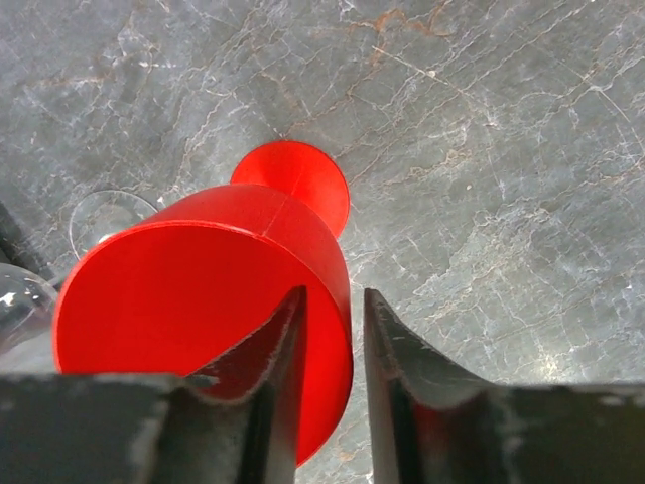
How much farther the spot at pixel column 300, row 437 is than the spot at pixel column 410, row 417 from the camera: 7.0 cm.
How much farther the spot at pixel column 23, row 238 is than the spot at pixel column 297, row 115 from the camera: 4.1 cm.
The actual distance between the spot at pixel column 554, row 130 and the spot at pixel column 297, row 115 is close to 14.8 cm.
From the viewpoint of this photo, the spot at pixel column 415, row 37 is 23.2 cm away.
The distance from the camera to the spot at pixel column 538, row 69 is 23.2 cm.
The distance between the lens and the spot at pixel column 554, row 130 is 24.3 cm.
